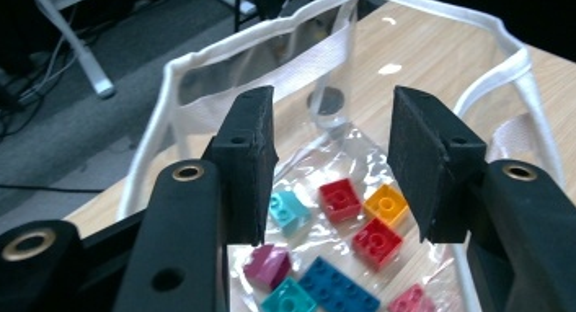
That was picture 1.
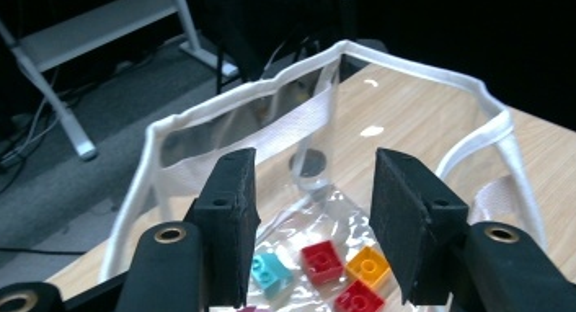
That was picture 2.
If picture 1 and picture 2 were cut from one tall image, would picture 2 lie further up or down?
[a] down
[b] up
b
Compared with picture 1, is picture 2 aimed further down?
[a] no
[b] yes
a
